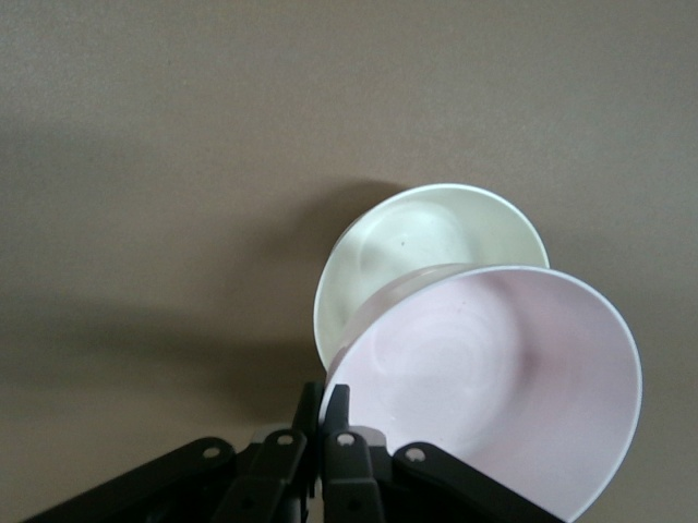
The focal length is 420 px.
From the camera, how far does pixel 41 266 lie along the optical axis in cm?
19.7

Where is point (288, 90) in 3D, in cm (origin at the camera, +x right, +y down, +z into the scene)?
(-3.0, -8.3, 20.0)

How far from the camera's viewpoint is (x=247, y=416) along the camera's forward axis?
237 millimetres

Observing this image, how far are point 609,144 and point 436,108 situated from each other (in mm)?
109

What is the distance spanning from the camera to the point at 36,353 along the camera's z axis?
206 millimetres

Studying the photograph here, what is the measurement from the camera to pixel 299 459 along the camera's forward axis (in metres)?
0.109

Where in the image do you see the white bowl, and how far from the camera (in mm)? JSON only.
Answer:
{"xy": [419, 234], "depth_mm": 218}

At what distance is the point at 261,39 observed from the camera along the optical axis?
192 millimetres

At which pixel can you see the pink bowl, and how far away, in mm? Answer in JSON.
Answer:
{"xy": [501, 380], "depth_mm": 181}

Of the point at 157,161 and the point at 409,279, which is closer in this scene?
the point at 409,279

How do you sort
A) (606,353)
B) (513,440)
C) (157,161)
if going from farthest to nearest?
(157,161)
(513,440)
(606,353)

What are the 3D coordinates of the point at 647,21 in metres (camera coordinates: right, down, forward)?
(0.160, -0.133, 0.228)

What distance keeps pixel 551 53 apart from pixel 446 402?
187 millimetres

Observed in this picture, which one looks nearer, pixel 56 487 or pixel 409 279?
pixel 409 279

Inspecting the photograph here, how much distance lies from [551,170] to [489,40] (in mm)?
79

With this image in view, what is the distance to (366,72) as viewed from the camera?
205mm

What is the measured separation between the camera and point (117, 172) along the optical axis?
193 mm

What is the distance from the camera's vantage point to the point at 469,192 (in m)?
0.186

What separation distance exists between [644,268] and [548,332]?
0.506 ft
